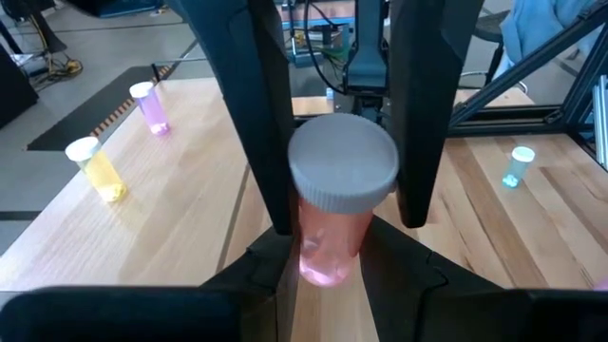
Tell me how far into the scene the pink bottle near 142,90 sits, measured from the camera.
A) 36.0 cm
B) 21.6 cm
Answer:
A)
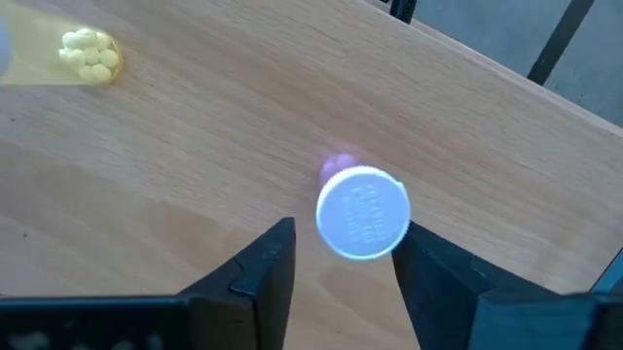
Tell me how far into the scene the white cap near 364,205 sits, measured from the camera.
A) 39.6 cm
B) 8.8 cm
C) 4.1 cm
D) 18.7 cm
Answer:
B)
